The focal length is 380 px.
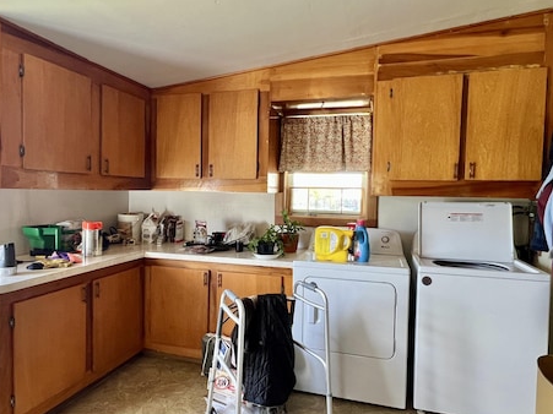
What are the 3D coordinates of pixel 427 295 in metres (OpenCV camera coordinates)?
(0.88, 0.52, 2.22)

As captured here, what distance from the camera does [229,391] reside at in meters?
2.13

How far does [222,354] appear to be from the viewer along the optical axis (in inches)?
79.5

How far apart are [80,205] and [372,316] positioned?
238 centimetres

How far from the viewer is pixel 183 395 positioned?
245 centimetres

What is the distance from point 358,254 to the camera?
2.47m

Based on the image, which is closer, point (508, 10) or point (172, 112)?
point (508, 10)

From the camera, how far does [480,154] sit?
93.9 inches

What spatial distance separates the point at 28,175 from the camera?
2.08 meters

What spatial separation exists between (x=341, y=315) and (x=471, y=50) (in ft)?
6.06

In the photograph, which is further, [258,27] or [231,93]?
[231,93]

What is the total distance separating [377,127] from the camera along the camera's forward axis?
8.50ft

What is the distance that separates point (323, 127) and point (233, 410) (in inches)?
83.7

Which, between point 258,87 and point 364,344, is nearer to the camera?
point 364,344

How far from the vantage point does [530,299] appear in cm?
208

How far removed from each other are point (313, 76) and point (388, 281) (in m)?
1.54

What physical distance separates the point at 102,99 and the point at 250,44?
1129mm

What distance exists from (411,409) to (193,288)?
5.48 feet

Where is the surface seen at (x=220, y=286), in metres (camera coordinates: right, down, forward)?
(-0.42, 0.58, 2.75)

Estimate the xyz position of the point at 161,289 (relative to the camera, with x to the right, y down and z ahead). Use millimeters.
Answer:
(-901, 645, 2887)

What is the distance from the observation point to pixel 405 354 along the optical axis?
230cm
